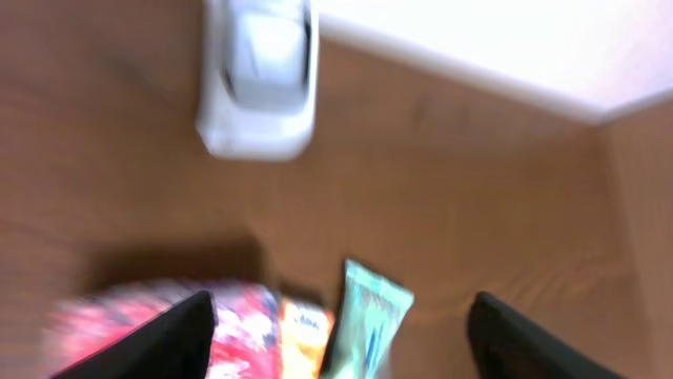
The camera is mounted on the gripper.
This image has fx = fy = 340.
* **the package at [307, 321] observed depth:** 29.8 cm
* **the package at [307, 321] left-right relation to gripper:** Left
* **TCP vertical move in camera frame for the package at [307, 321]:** Down
